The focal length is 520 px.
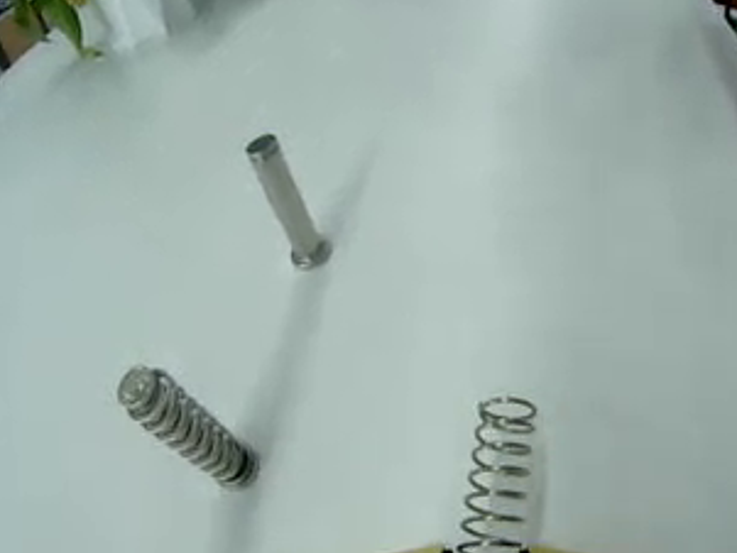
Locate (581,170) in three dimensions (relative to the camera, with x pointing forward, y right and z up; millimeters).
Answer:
(217, 94, 50)

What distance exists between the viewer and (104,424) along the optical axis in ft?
0.634

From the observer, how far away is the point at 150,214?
278 mm

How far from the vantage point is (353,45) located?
35.4 centimetres

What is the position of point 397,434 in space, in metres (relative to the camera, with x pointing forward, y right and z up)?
(0.160, 0.009, -0.050)

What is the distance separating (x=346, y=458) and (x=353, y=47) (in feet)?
0.970

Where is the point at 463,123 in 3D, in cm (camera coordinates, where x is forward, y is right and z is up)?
(25.8, 4.7, 8.0)

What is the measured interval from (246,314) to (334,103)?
0.152 meters

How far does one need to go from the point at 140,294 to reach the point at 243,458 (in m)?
0.114

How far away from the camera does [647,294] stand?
0.550 feet

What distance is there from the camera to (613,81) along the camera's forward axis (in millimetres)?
260

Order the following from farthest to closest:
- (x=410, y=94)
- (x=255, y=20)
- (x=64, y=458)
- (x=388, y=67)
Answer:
(x=255, y=20) → (x=388, y=67) → (x=410, y=94) → (x=64, y=458)

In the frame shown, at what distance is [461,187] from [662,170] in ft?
0.308

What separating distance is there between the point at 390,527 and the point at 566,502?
2.08 inches

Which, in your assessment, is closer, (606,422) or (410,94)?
(606,422)

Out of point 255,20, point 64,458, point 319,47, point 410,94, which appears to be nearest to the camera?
point 64,458

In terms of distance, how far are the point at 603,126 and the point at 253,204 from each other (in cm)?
17.9

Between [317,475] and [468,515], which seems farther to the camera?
[317,475]

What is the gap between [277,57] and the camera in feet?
1.227

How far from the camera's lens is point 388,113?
0.279 metres

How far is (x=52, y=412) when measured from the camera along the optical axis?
0.206 metres

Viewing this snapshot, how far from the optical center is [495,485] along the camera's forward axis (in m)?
0.140

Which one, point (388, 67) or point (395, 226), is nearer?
point (395, 226)
